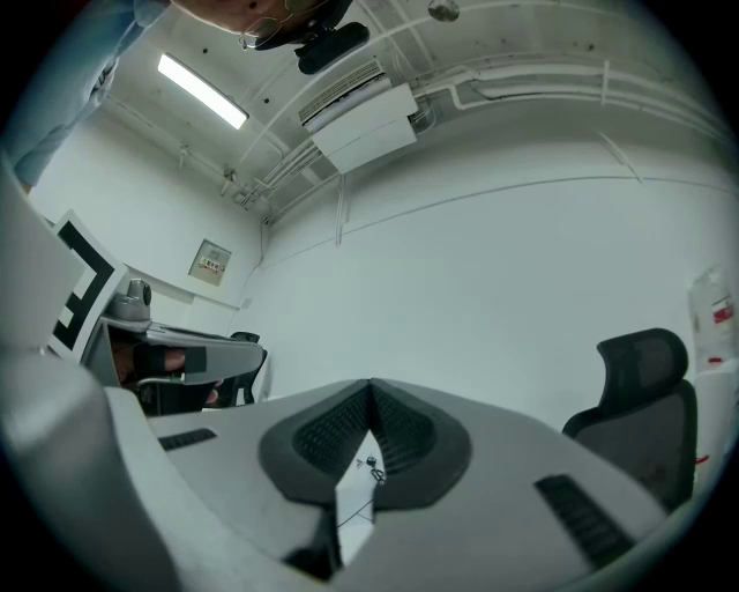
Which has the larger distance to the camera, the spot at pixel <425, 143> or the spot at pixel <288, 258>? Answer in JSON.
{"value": "spot at pixel <288, 258>"}
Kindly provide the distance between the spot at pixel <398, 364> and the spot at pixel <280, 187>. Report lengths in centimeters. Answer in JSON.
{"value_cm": 254.4}
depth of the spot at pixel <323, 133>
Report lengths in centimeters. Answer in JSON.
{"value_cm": 119.9}
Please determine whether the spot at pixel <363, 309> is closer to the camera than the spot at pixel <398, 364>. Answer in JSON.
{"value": false}
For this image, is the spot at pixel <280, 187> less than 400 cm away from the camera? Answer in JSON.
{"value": true}
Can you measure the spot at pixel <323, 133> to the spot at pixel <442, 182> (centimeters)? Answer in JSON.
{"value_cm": 115.3}
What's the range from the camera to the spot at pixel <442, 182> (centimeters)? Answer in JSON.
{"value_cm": 95.6}
